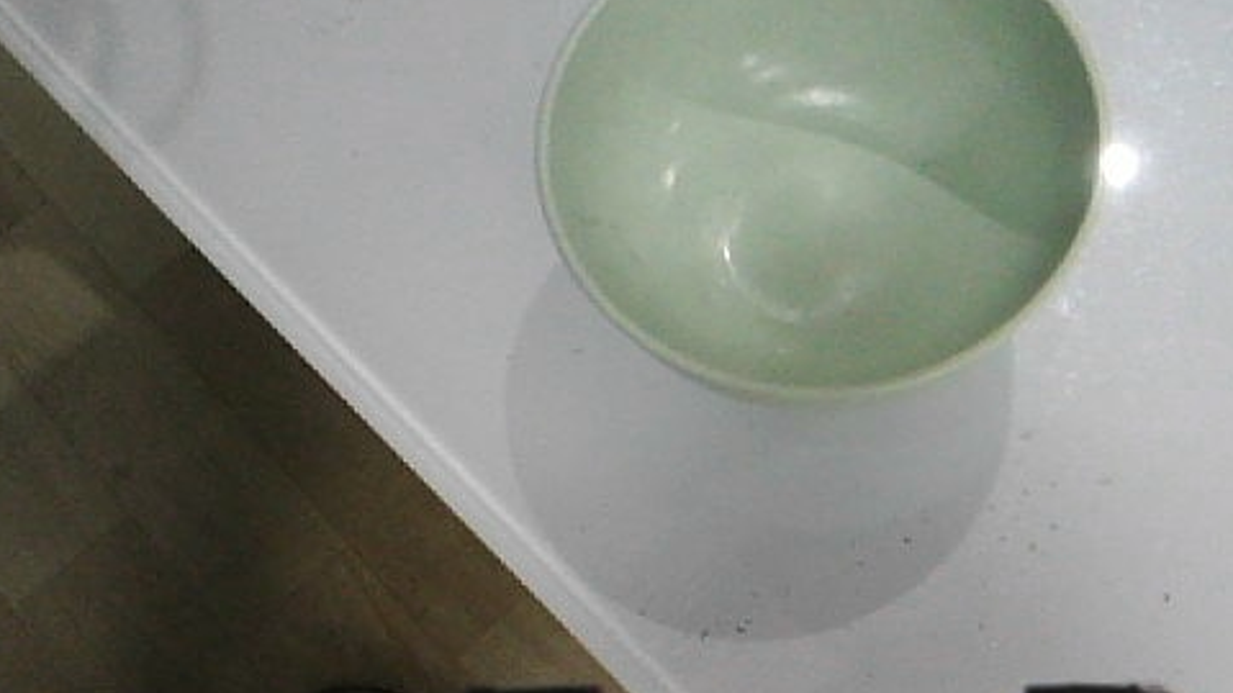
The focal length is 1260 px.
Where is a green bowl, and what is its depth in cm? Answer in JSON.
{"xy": [820, 137], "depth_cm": 35.7}
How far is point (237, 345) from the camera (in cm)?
132.1
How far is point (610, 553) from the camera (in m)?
0.331
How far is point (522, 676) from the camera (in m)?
1.201
